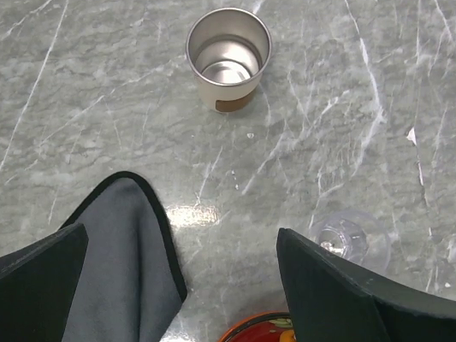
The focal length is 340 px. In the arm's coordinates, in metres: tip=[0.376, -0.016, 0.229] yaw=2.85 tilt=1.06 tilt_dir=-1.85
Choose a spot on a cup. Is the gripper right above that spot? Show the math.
Cup: pixel (228, 46)
Where the gripper would land: (197, 247)
Error right in the picture ≈ 0.033 m
Error up in the picture ≈ 0.209 m
Picture right, in the arm's axes = (cos(yaw), sin(yaw)) = (cos(2.85), sin(2.85)) = (-0.958, 0.287)
Picture up, in the arm's axes = (-sin(yaw), cos(yaw)) = (-0.287, -0.958)
Move = error right · picture right + error up · picture up = 0.033 · (-0.958, 0.287) + 0.209 · (-0.287, -0.958) = (-0.092, -0.191) m
Goal = tip + move = (0.376, -0.016) + (-0.092, -0.191) = (0.284, -0.207) m
Distance to move = √((-0.092)² + (-0.191)²) = 0.212 m
Lined up (within 0.02 m)? 0.212 ≥ 0.02, so no
